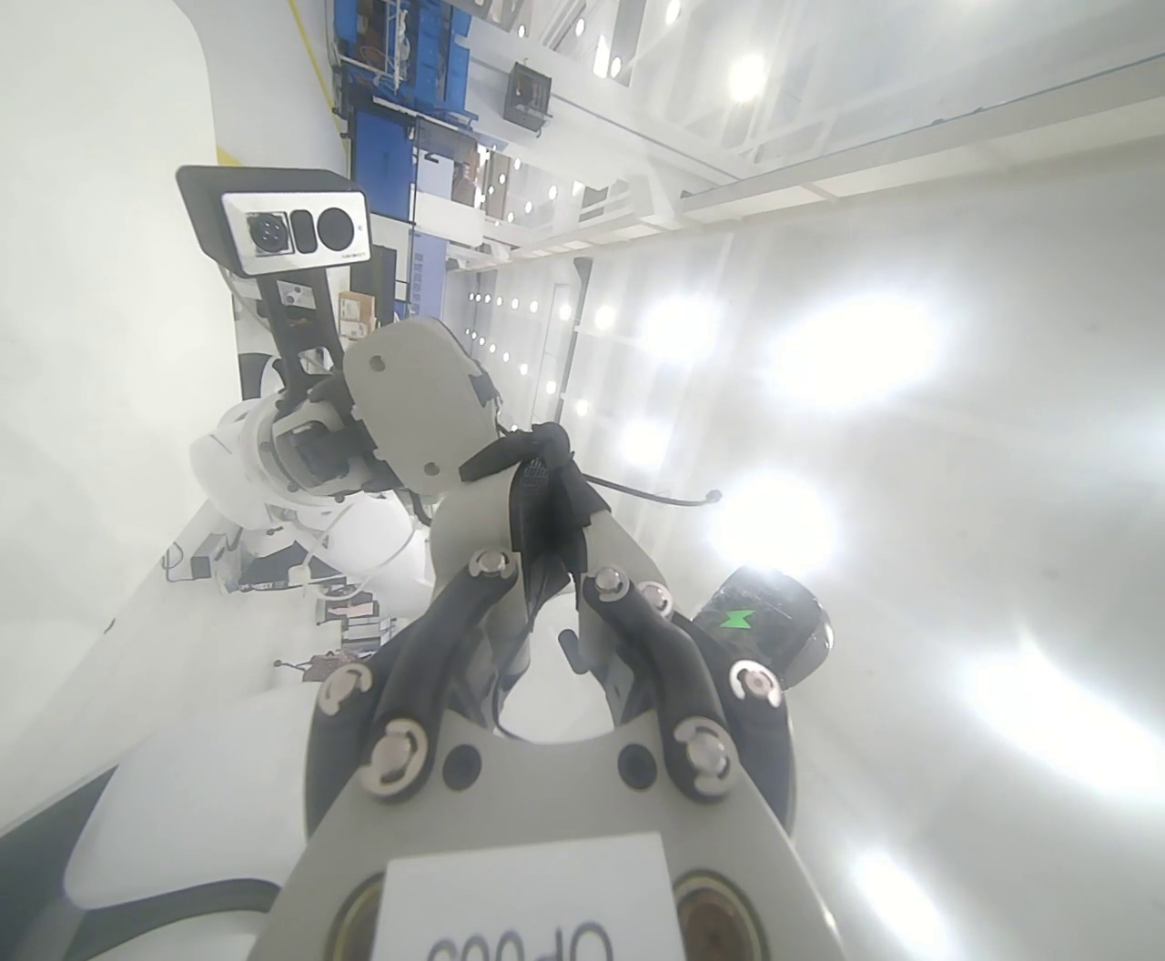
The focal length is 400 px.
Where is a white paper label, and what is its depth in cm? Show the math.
Location: (596, 899)
Opposite edges: (381, 897), (672, 897)
Size in pixels = 672 − 381 = 291 px
Actual size ≈ 3.5 cm
Distance from the camera = focal length × actual size / size in pixels = 400 × 3.5 / 291 = 4.8 cm
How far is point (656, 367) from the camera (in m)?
5.550
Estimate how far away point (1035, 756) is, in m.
3.019
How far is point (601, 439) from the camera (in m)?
6.306
